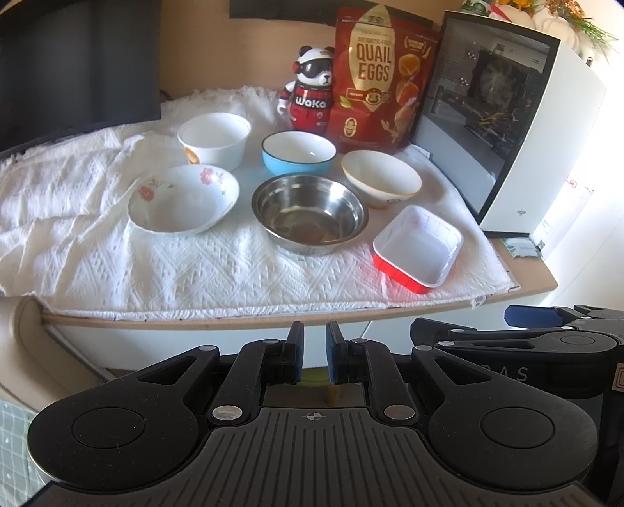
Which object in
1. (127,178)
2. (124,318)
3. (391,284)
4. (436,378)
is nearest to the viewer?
(436,378)

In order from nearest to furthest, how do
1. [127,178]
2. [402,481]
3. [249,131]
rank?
[402,481] < [127,178] < [249,131]

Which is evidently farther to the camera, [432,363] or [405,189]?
[405,189]

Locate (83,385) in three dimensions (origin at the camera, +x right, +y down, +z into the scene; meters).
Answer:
(-0.407, 0.225, 0.357)

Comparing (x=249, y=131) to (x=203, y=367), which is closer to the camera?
(x=203, y=367)

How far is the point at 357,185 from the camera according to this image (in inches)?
18.26

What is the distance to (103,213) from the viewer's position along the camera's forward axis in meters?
0.389

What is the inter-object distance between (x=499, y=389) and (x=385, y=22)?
658mm

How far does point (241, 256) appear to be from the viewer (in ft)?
1.307

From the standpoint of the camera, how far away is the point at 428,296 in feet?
1.302

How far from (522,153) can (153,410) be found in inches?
21.71

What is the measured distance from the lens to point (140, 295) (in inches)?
12.93

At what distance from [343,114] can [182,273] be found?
471mm

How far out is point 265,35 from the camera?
52.9 cm

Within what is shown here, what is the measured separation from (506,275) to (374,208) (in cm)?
27.3

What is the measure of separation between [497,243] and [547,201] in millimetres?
163

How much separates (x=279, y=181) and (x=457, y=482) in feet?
1.487

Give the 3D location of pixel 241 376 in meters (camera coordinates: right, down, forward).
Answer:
(-0.020, 0.033, 0.075)

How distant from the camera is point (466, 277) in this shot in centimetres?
43.3

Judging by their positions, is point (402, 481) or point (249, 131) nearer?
point (402, 481)

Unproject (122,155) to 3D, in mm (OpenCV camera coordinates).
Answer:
(-378, -202, 458)

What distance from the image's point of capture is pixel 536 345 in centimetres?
9.7

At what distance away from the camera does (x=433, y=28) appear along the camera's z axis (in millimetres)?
520
